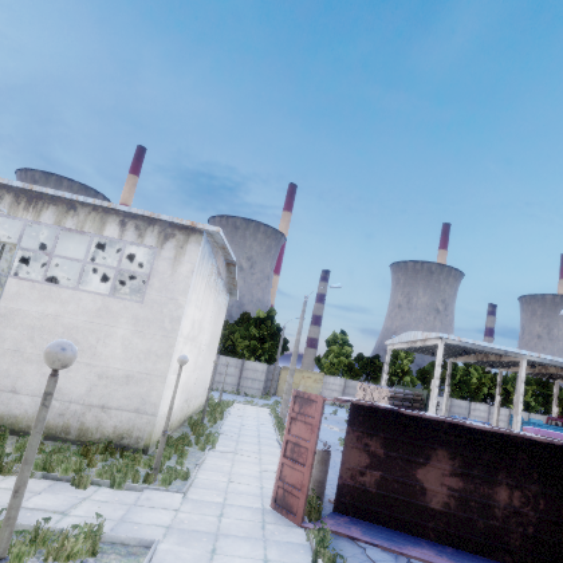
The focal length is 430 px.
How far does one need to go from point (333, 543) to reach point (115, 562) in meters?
4.56

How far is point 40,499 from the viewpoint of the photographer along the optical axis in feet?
31.8

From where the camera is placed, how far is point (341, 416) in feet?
139

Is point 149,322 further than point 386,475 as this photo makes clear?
Yes

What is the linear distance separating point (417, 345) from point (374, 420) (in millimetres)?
26480

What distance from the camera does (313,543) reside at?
893 cm

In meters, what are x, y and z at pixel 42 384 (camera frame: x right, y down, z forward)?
(-7.69, 3.41, 15.10)

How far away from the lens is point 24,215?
16125 mm

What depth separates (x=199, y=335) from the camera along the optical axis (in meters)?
20.9

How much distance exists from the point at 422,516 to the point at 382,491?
1149mm

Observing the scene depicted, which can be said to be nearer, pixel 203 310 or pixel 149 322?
pixel 149 322

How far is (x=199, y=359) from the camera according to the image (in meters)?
22.8

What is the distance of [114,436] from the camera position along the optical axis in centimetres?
1489

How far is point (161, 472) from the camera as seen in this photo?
12.9 meters

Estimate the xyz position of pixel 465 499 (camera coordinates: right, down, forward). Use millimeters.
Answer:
(4575, 5407, 9960)

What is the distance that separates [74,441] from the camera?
48.6 ft

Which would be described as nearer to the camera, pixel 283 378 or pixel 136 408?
pixel 136 408

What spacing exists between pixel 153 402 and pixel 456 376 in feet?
186

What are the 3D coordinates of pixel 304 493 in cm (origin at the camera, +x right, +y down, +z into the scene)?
(61, 507, 1006)

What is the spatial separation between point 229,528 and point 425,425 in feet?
17.5

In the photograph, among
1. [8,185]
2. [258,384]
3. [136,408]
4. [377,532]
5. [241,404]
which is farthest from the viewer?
[258,384]

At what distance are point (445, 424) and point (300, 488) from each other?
13.2 feet

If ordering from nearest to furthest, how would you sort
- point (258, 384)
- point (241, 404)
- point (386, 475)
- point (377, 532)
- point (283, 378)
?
point (377, 532) → point (386, 475) → point (241, 404) → point (258, 384) → point (283, 378)
